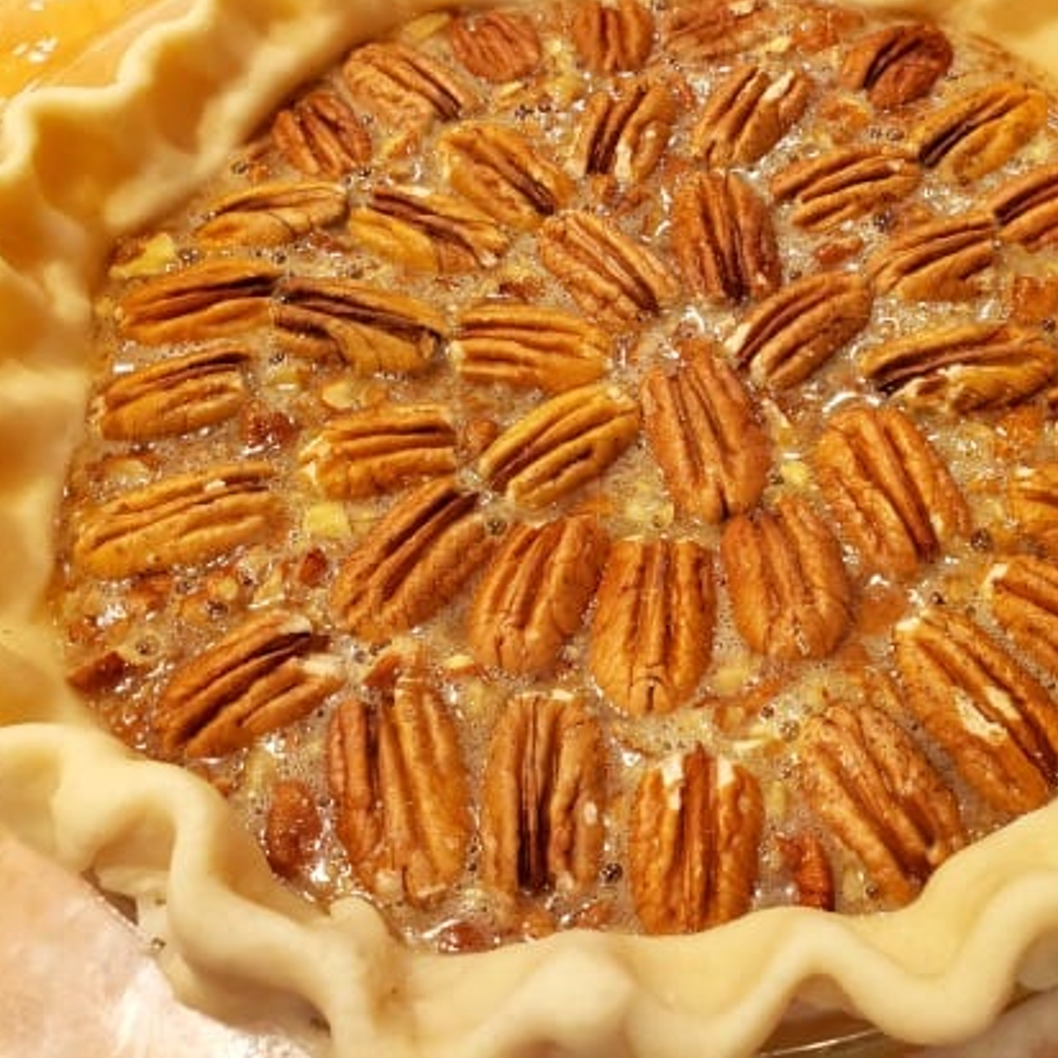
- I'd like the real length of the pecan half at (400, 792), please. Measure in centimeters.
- about 3.3 centimeters
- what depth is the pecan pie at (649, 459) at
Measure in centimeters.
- about 35.0 centimeters
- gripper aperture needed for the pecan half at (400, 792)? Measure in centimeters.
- about 2.0 centimeters
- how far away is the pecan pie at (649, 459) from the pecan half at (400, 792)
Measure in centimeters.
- about 7.1 centimeters
